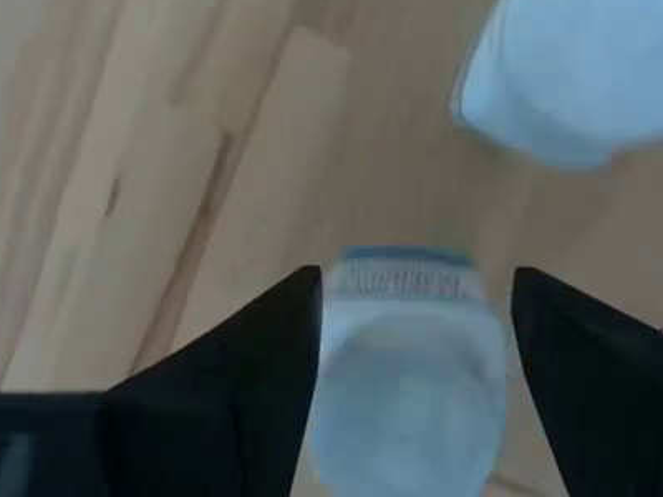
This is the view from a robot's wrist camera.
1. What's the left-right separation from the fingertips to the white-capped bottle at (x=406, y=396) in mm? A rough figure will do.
left by 4
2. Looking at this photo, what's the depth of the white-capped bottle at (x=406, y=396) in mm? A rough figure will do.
112
